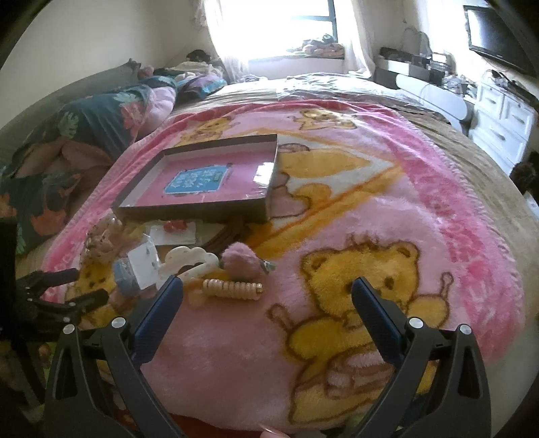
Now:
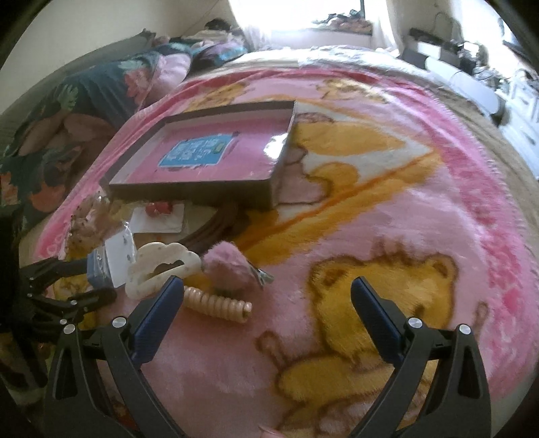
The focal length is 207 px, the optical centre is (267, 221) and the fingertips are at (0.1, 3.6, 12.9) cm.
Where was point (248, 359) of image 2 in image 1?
[263, 327]
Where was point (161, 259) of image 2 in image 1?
[186, 260]
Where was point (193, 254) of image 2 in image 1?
[212, 254]
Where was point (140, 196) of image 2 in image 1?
[154, 217]
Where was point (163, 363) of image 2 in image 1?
[191, 345]
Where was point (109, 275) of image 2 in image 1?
[135, 279]
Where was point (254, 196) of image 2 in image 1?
[252, 212]
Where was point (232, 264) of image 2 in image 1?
[246, 256]
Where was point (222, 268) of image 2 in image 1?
[239, 259]
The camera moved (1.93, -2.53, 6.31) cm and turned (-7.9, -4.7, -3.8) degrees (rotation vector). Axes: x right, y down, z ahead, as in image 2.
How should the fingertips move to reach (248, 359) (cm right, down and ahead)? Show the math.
Match in image 1: (263, 327)
Lens distortion: too large to triangulate
Depth by eye ≈ 12.5 cm
Right of the camera ≈ -1.4 cm
Down from the camera ≈ 10.0 cm
Offset = (right, down, depth) − fingertips = (-1.4, 10.0, 12.5) − (0.1, 3.6, 12.9) = (-1.5, 6.4, -0.4) cm
Is that point where the fingertips would close? no
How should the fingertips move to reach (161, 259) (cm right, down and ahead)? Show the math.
Match in image 1: (186, 260)
Lens distortion: too large to triangulate
Depth by eye ≈ 15.9 cm
Right of the camera ≈ -9.1 cm
Down from the camera ≈ 3.2 cm
Offset = (right, down, depth) − fingertips = (-9.1, 3.2, 15.9) − (0.1, 3.6, 12.9) = (-9.2, -0.4, 3.0) cm
Is that point where the fingertips would close? no
